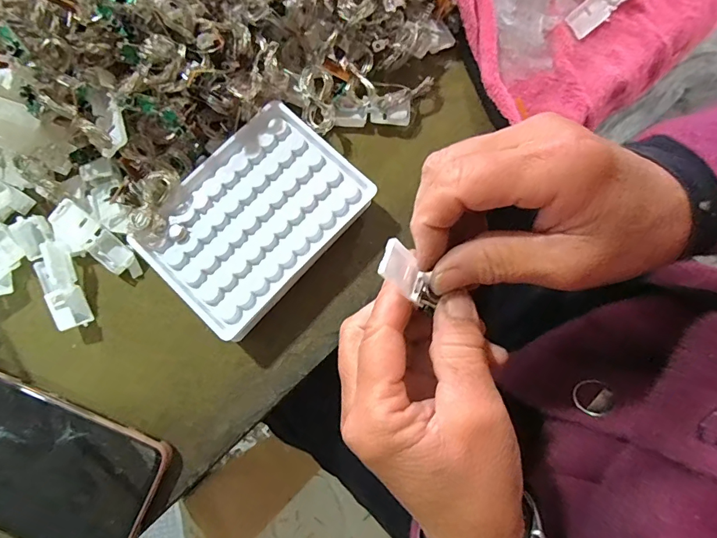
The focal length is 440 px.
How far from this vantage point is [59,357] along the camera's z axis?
279 mm

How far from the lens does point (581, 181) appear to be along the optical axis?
0.554 ft

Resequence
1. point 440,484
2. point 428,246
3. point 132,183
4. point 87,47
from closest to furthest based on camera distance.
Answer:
point 440,484 → point 428,246 → point 87,47 → point 132,183

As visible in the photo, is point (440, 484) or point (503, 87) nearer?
point (440, 484)

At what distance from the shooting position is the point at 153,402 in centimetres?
27.8

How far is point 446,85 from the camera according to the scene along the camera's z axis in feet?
1.054

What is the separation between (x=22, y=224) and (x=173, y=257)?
0.107m

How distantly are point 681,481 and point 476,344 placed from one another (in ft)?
0.404

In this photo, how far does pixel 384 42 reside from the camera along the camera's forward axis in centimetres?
30.4

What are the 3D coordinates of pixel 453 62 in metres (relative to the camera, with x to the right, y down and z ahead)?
(0.070, -0.153, 0.324)

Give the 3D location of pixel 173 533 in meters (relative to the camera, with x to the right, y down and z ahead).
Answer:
(-0.396, 0.566, 0.942)

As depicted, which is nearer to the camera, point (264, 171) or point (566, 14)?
point (264, 171)

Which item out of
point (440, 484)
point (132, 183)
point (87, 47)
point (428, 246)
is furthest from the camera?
point (132, 183)

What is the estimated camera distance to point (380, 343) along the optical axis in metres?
0.201

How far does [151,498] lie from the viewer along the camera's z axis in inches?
10.08

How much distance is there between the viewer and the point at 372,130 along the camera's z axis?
1.024ft

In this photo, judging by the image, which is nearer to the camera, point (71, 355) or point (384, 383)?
point (384, 383)

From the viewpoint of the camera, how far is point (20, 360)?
0.280 metres

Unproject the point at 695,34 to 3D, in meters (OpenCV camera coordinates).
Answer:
(0.261, -0.181, 0.339)

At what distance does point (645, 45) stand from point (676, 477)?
0.293 m

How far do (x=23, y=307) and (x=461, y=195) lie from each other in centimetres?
28.7

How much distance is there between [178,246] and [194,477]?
14.2cm

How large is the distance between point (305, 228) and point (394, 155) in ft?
0.289
